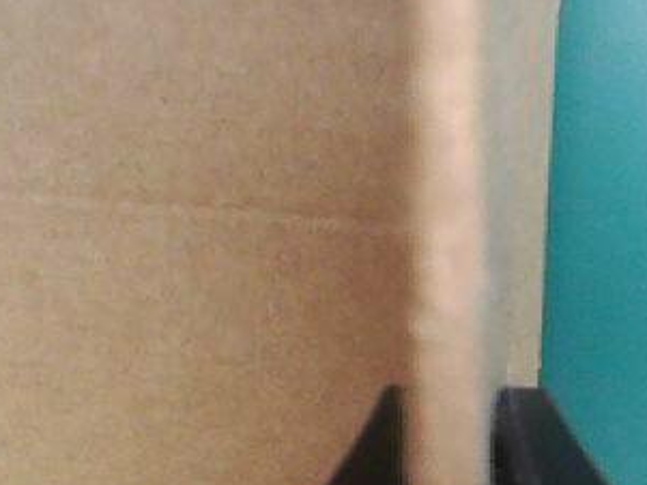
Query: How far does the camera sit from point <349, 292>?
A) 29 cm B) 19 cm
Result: B)
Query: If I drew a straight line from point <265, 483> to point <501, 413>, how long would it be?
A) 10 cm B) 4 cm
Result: A)
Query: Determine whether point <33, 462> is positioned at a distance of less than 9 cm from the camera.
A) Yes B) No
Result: B)
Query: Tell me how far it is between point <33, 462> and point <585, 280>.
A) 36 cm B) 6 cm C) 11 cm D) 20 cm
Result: C)
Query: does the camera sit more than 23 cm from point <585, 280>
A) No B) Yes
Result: A)
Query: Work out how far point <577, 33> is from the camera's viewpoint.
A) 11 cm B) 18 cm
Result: B)
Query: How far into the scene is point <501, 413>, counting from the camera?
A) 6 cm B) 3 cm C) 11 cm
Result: C)
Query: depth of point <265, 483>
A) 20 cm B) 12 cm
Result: A)
